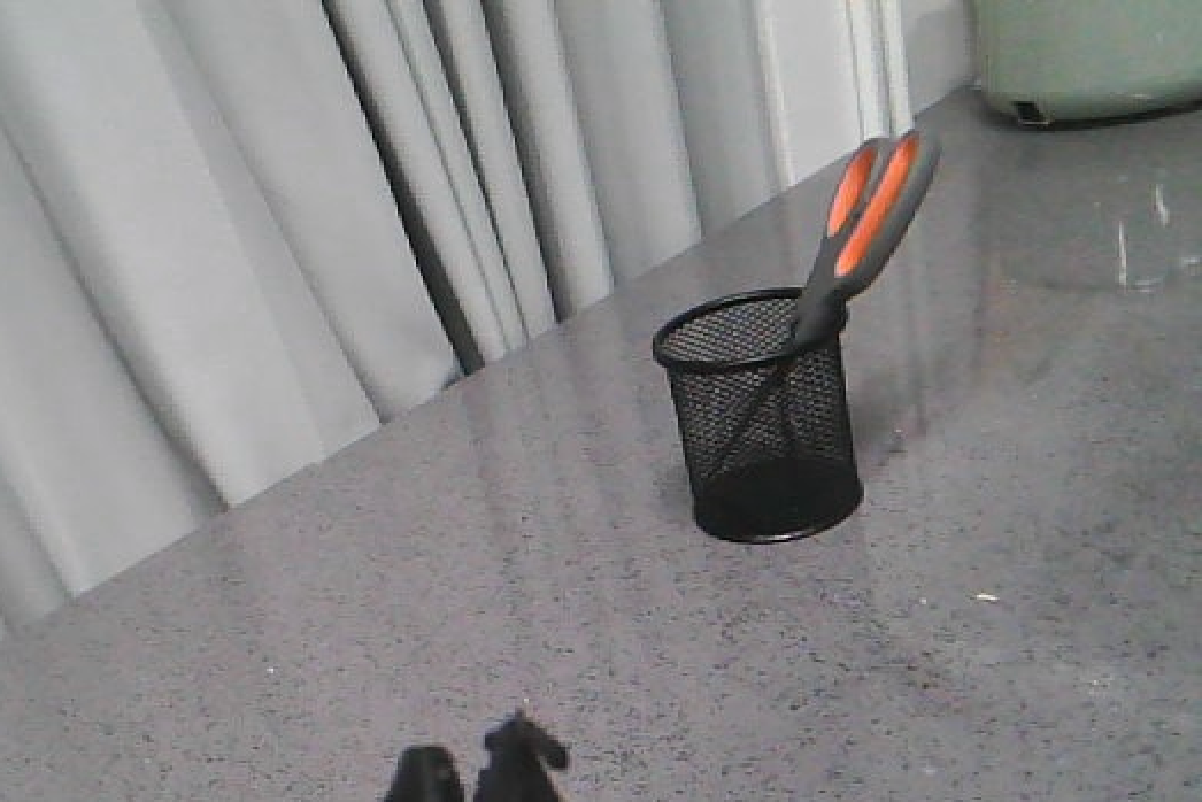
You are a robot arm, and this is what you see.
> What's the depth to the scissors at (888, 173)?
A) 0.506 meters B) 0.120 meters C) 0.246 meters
A
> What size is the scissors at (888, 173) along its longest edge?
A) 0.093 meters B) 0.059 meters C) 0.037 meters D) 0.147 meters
A
